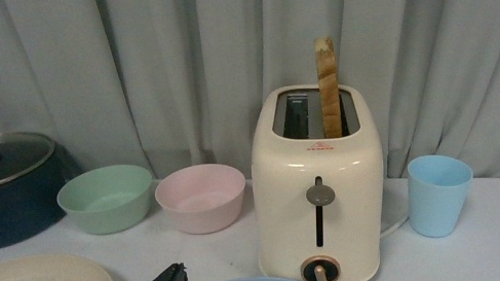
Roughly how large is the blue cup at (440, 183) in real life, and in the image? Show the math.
Actual size: about 10.1 cm
Endpoints: (440, 155), (440, 236)
Size in the image = 236 - 155 = 81 px
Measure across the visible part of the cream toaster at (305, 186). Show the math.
Actual size: about 12.1 cm
Endpoints: (253, 186), (382, 186)
Size in the image = 382 - 253 = 129 px
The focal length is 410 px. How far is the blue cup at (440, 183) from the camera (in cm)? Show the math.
Distance from the camera = focal length * actual size / size in the image = 410 * 10.1 / 81 = 51.1 cm
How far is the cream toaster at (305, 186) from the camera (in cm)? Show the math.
Distance from the camera = focal length * actual size / size in the image = 410 * 12.1 / 129 = 38.5 cm
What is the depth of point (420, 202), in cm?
49.1
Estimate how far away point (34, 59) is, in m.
0.512
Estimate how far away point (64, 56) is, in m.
0.511
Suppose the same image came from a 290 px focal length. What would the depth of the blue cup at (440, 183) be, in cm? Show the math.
Distance from the camera = focal length * actual size / size in the image = 290 * 10.1 / 81 = 36.2 cm
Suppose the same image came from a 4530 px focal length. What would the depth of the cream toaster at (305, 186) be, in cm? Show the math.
Distance from the camera = focal length * actual size / size in the image = 4530 * 12.1 / 129 = 424.9 cm
